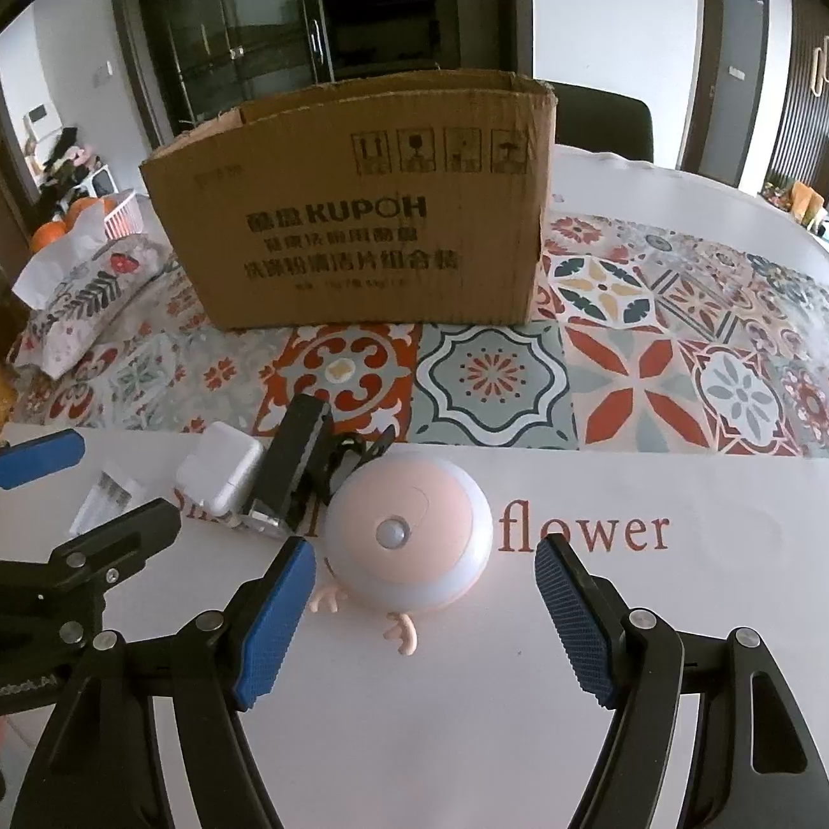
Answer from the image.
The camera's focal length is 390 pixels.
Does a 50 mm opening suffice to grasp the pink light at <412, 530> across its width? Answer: No
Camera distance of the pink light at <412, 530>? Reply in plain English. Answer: Roughly 144 mm from the viewpoint.
